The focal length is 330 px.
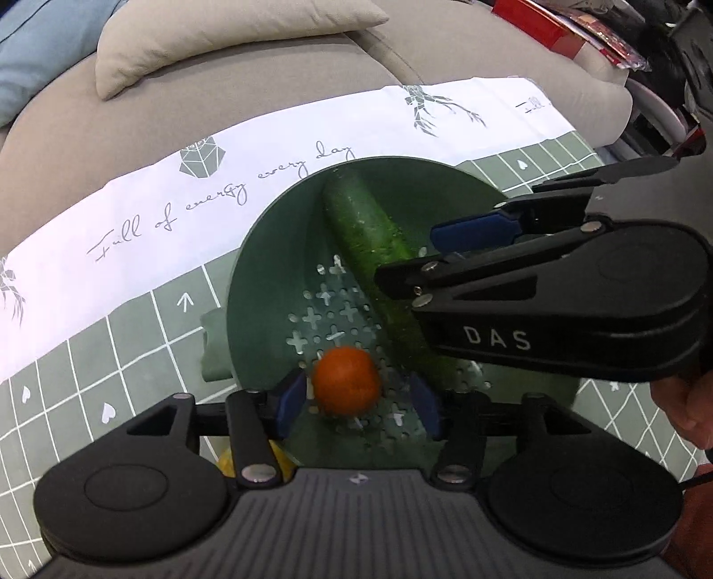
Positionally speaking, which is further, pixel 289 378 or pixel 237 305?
pixel 237 305

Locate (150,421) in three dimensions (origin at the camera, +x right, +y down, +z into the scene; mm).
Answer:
(-58, 35, 75)

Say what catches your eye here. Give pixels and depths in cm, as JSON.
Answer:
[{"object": "orange", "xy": [346, 385], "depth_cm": 17.5}, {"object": "green colander", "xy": [268, 250], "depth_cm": 18.2}]

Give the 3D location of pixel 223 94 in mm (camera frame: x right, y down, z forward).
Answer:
(-167, -254, 331)

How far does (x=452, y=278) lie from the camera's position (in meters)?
0.108

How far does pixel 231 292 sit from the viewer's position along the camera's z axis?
15.0cm

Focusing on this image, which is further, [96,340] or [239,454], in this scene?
[96,340]

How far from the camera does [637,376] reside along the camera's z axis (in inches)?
2.02

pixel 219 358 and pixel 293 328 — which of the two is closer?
pixel 219 358

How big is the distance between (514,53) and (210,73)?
0.608 meters

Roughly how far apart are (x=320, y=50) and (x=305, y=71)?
0.074 meters

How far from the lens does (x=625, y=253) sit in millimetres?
64

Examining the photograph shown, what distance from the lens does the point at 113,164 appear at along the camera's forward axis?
279 millimetres

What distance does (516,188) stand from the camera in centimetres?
32.1

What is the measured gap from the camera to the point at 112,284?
225 mm

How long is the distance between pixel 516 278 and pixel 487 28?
82.6 centimetres

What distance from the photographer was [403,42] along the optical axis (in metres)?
0.447

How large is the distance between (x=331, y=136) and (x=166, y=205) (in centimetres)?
18.0
